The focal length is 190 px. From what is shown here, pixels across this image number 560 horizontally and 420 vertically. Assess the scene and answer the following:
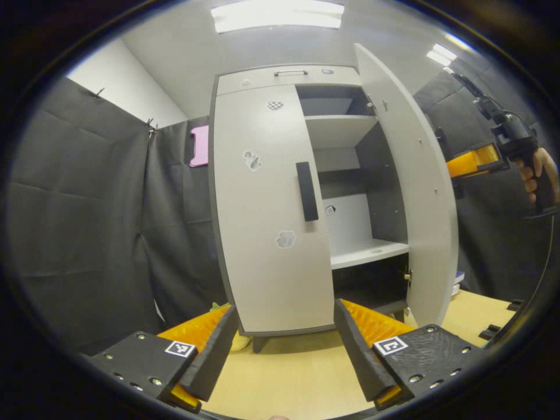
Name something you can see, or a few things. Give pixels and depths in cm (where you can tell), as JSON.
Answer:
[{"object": "shelves", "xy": [342, 131], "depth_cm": 58.6}, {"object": "grey double-door shoe cabinet", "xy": [284, 76], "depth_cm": 49.4}, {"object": "black vertical handle", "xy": [307, 191], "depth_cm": 41.0}, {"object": "wooden table", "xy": [290, 379]}]

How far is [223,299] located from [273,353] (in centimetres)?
60.8

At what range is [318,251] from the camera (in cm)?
43.1

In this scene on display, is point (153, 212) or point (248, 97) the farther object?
point (153, 212)

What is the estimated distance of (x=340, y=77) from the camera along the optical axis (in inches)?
18.91

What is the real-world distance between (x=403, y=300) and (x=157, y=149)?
158.8cm

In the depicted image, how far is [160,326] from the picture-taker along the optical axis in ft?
2.359

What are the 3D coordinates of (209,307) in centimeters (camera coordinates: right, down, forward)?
(-43.7, 67.6, 93.8)

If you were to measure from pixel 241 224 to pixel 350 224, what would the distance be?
49.2 cm

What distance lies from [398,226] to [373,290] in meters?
0.298

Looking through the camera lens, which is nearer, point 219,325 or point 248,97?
point 219,325

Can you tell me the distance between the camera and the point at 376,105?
17.30 inches

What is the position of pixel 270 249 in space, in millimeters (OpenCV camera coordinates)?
(-23, 107, 438)

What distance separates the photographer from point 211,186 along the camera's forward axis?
18.04 inches

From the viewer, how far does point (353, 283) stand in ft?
2.216

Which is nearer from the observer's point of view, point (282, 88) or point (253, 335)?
point (253, 335)

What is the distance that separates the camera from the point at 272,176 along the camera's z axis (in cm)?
45.3

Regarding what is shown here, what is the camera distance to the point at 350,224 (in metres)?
0.741
